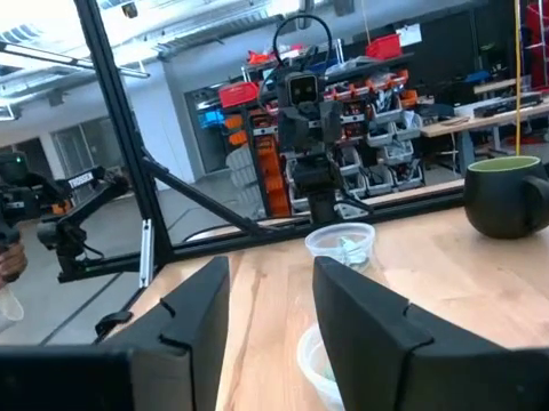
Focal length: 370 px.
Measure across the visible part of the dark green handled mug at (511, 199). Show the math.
Real span ~ 12.3 cm
Edges: (511, 156), (511, 238)
Span in the image = 238 - 156 = 82 px
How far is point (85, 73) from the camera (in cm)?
498.7
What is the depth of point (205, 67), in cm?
522.6
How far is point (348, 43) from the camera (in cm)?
461.0
